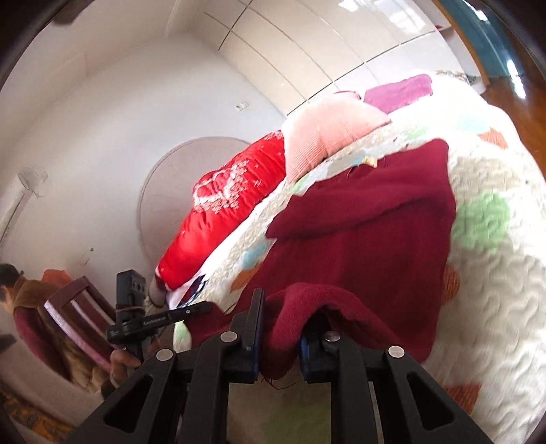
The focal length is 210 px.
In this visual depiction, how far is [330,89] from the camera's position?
5.626 ft

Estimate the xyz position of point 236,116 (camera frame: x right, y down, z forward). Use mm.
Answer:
(-408, -1351, 1954)

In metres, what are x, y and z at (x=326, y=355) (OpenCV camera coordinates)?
(0.019, 0.042, 0.069)

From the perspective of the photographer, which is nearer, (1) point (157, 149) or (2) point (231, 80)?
(1) point (157, 149)

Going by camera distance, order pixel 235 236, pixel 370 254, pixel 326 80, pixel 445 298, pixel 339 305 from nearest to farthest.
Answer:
1. pixel 339 305
2. pixel 445 298
3. pixel 370 254
4. pixel 235 236
5. pixel 326 80

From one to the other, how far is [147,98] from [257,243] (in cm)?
200.3

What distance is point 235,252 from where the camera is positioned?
25.02 inches

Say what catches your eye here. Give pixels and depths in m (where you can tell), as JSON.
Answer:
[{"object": "garment", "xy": [358, 239], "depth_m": 0.274}, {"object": "person", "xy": [21, 301]}]

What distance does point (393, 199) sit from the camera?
0.245 metres

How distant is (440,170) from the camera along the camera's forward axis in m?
0.201

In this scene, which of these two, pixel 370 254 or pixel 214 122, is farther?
pixel 214 122

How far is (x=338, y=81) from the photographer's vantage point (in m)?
1.581

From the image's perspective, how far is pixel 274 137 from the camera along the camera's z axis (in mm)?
918

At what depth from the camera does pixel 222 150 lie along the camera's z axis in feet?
6.038

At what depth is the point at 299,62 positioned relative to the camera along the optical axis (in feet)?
5.167

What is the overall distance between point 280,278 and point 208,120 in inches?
79.87

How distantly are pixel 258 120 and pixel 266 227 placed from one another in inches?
79.16

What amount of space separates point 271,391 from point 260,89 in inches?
110.93
